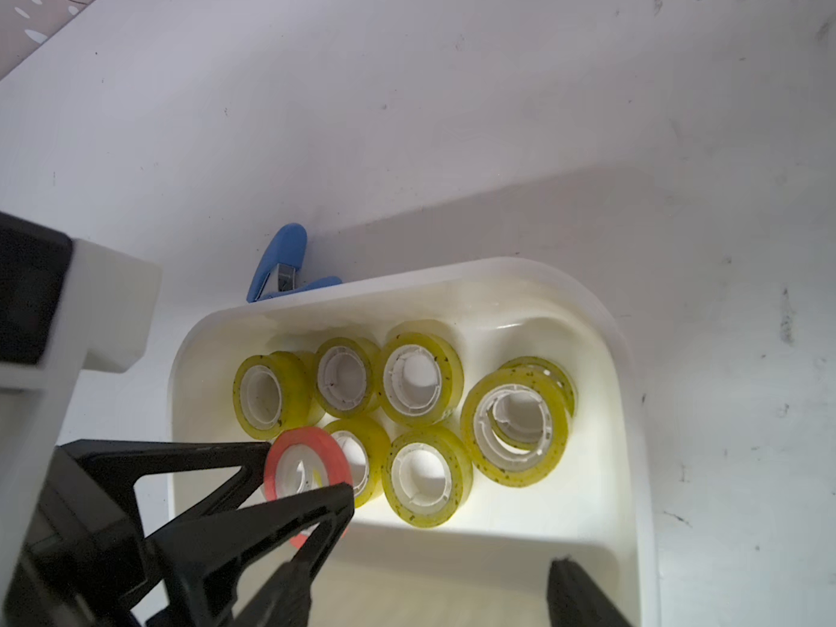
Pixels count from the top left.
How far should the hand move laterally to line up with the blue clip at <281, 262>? left 9.6 centimeters
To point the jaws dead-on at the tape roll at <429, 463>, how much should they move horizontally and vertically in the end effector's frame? right 0.2 centimeters and down 7.2 centimeters
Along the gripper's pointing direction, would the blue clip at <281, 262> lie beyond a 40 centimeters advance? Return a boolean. false
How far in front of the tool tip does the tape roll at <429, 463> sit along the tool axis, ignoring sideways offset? 12.1 centimeters
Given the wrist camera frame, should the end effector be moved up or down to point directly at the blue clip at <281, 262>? up
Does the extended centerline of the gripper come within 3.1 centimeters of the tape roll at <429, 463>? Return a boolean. false
